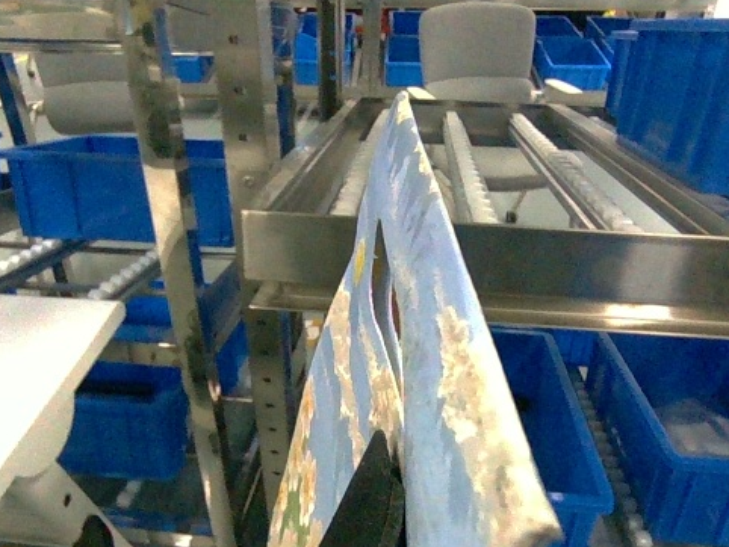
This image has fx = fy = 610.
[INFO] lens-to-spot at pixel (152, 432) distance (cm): 104.8
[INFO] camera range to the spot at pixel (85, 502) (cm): 81.8
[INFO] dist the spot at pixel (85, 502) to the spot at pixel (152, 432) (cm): 23.4
